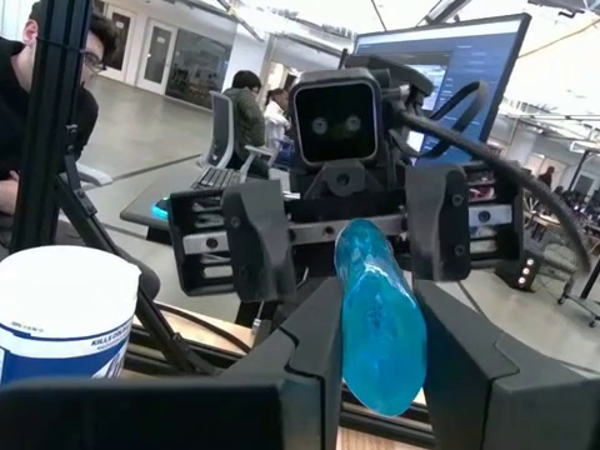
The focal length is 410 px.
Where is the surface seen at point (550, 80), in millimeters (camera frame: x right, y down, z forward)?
(3062, -1769, 4661)

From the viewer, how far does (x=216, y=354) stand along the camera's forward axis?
625 mm

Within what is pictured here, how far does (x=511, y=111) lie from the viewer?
4894mm

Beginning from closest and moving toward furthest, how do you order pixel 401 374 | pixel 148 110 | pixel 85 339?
pixel 401 374
pixel 85 339
pixel 148 110

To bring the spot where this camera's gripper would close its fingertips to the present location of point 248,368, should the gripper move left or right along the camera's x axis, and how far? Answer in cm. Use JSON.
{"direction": "left", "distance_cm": 2.9}

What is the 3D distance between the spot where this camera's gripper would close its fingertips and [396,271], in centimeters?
1.1

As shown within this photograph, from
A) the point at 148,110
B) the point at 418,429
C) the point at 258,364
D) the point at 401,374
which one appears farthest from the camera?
the point at 148,110

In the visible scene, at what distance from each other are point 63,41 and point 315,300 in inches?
21.23

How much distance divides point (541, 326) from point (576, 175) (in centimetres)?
222.1

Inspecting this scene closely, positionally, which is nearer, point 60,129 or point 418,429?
point 60,129

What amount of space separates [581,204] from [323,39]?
3866 millimetres

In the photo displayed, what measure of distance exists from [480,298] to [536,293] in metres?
1.235

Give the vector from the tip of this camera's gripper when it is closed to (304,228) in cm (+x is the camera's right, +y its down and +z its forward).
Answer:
(-1.9, -1.7, 10.1)

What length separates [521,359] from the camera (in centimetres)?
6.0

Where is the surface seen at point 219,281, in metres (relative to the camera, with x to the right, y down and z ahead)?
(-0.043, 0.031, 0.225)

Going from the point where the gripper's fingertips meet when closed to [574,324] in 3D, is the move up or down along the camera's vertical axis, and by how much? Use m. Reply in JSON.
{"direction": "down", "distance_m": 1.009}

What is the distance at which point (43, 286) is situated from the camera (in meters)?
0.343

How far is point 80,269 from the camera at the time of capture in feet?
1.251

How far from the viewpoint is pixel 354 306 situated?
8.6cm

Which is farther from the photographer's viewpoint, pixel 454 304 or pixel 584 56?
pixel 584 56

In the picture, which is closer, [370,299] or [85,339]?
[370,299]

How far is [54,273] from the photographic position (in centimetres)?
36.4

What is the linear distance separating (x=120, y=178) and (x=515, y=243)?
13.118 feet

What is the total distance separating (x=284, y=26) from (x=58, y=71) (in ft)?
17.911

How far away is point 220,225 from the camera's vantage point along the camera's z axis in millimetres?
222

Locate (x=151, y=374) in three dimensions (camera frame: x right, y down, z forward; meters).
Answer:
(-0.203, 0.207, 0.581)

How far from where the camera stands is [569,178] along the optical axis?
473.6cm
